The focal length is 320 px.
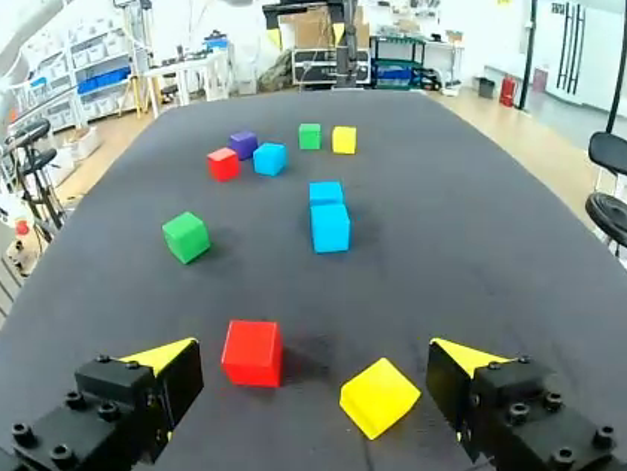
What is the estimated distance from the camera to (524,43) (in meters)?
3.120

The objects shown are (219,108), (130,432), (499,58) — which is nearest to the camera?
(130,432)

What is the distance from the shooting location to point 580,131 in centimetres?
259.5

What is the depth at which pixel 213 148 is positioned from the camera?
1.544ft

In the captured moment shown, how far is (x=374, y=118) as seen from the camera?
1.829ft

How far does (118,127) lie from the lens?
3.225 metres

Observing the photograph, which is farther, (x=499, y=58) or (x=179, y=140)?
(x=499, y=58)

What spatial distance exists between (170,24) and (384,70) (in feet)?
9.757

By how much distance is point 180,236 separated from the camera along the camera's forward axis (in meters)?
0.251

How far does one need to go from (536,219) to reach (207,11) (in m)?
4.388

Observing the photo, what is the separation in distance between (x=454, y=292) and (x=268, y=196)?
221 millimetres

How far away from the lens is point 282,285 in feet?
0.806

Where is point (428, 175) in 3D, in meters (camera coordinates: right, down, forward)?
(0.147, -0.078, 0.381)

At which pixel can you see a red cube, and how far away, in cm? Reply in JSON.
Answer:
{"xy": [252, 353], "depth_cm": 16.5}

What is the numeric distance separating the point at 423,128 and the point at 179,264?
0.463m

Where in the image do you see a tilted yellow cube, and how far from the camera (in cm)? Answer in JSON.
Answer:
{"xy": [379, 398], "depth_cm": 14.2}

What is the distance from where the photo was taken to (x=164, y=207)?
0.341 m

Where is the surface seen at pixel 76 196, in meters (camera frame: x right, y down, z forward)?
(-1.888, -0.309, 1.972)

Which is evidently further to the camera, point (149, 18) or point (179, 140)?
point (149, 18)
